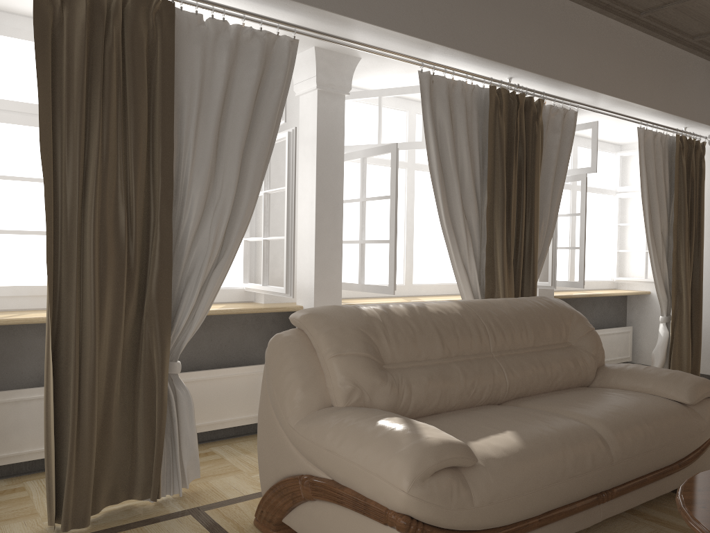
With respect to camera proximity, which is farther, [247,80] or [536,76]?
[536,76]

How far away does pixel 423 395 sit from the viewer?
2.49 m

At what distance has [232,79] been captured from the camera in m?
2.93

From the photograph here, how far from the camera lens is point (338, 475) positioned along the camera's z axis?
2.05 metres

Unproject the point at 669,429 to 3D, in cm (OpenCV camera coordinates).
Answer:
(136, 71, 265)

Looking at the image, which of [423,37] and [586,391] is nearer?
[586,391]

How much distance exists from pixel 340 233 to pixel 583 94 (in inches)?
84.6

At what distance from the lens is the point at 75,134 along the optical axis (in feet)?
7.97

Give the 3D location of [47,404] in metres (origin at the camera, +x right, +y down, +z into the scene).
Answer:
(-1.22, 0.55, 2.44)

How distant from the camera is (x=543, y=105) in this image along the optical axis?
4.19 metres

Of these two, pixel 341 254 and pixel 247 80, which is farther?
pixel 341 254

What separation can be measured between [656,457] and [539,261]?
195cm

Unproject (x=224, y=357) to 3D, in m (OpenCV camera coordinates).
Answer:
(-0.79, 0.54, 3.69)

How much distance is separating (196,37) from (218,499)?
210 centimetres

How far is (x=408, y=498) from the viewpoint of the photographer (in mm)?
1778

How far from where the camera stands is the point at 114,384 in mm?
2563

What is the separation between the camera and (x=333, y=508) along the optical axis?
6.85 feet

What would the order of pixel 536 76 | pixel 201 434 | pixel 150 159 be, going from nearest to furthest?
pixel 150 159 < pixel 201 434 < pixel 536 76

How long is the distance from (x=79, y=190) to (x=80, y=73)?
0.46 m

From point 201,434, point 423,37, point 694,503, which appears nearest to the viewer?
point 694,503

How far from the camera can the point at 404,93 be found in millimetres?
4030

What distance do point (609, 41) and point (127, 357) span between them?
3.90 m

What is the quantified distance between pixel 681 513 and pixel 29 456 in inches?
110
